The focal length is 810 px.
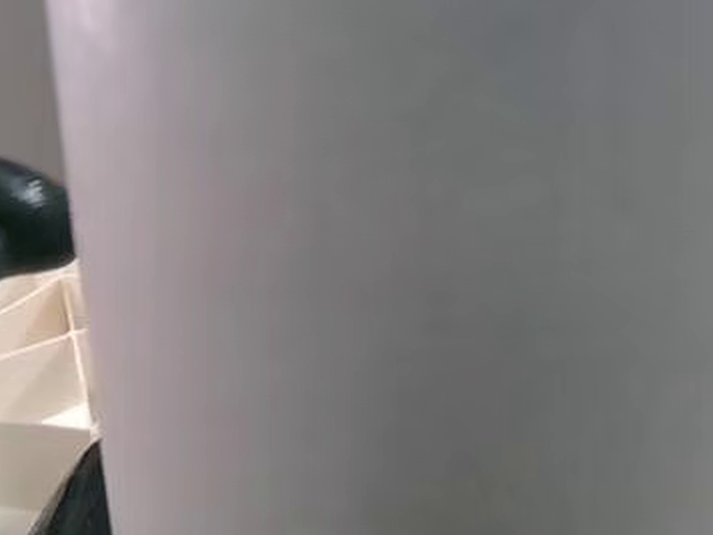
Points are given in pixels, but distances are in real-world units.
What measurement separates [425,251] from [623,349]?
15mm

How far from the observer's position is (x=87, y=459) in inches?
2.84

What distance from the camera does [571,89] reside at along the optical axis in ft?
0.15

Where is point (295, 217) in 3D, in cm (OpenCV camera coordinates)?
(-0.4, -0.3, 4.9)

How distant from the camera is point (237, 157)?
4.9cm

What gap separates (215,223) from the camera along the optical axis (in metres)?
0.05

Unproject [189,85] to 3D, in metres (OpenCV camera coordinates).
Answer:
(-0.010, -0.011, 0.050)

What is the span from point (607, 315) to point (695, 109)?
1.3 centimetres

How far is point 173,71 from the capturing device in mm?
50

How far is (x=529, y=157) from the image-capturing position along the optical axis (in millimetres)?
48

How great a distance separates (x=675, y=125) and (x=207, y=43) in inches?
1.08

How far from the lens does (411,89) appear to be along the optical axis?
4.6 centimetres

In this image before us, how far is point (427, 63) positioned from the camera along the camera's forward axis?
46 millimetres

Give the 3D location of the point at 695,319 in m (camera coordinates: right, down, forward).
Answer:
(0.021, 0.003, 0.053)

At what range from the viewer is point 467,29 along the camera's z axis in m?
0.04

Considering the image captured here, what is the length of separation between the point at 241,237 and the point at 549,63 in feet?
0.07
